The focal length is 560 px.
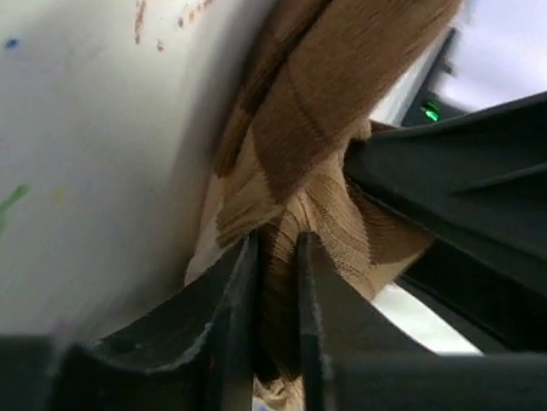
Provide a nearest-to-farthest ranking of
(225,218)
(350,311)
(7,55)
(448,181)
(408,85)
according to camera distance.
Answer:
1. (7,55)
2. (350,311)
3. (225,218)
4. (448,181)
5. (408,85)

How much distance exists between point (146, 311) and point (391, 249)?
7.1cm

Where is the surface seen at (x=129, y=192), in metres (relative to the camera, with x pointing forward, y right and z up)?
(0.092, -0.023, 0.002)

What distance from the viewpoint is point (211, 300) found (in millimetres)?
97

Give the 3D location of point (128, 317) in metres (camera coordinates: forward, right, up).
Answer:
(0.113, -0.029, -0.022)

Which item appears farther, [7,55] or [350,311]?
[350,311]

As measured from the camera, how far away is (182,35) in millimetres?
86

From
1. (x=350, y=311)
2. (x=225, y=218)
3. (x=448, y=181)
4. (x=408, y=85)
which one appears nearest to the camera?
(x=350, y=311)

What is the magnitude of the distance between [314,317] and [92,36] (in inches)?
2.04

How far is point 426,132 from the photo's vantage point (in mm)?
165

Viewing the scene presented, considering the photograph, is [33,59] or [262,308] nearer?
[33,59]

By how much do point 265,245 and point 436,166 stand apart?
0.059 meters

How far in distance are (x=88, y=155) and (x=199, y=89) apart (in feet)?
0.093

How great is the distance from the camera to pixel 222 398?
0.084 metres

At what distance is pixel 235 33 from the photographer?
102 mm

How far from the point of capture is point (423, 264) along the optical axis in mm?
174

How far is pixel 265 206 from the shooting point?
120 millimetres

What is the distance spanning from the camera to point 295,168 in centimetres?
11.4

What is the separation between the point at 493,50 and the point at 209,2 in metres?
0.670

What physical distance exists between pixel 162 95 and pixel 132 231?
0.025 m

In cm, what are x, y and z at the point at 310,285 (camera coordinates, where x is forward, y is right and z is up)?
(10.3, 0.7, -1.4)

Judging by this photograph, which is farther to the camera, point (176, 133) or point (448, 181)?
point (448, 181)

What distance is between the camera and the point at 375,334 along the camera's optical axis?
81mm
